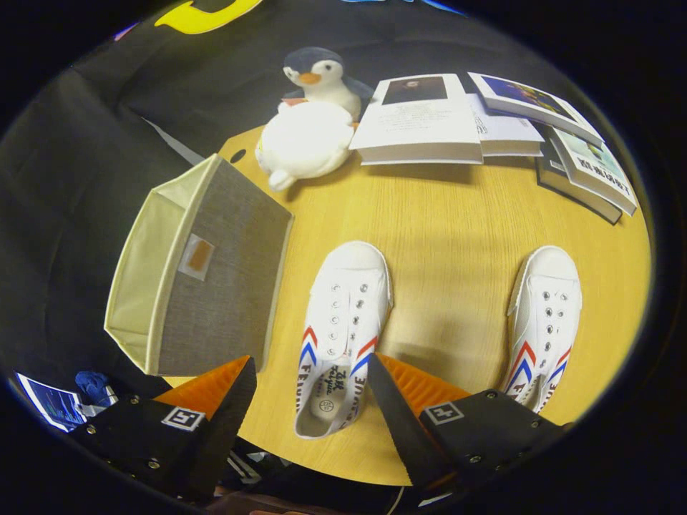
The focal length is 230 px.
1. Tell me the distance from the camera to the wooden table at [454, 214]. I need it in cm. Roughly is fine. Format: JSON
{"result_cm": 27}
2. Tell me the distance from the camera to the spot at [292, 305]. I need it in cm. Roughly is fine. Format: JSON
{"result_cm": 30}
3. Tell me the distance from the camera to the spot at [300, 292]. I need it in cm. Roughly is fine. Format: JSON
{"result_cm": 30}
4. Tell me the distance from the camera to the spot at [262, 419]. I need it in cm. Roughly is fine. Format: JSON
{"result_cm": 24}
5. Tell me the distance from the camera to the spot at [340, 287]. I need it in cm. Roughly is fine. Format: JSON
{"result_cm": 24}
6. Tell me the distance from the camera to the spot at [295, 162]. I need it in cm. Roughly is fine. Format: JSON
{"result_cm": 31}
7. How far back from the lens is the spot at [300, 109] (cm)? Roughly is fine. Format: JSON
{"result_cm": 29}
